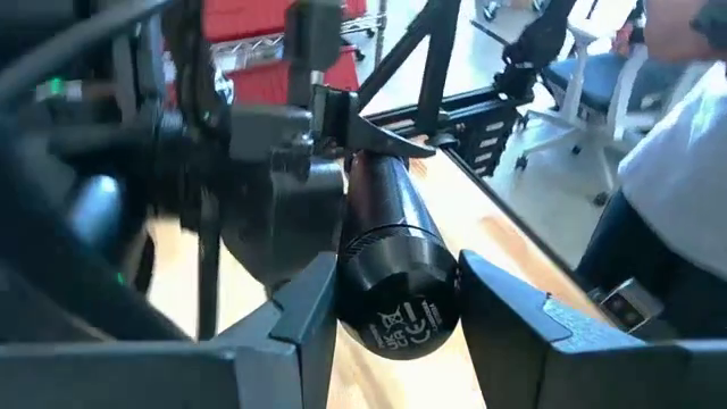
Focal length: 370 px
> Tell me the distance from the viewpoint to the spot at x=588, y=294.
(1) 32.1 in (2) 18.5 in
(2)
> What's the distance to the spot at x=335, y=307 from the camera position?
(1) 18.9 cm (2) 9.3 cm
(2)
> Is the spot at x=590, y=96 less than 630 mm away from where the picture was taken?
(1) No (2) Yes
(1)
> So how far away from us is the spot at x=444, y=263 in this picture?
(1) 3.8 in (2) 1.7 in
(1)
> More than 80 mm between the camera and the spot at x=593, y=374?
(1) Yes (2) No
(2)
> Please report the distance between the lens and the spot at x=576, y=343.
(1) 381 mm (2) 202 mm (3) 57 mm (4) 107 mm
(3)
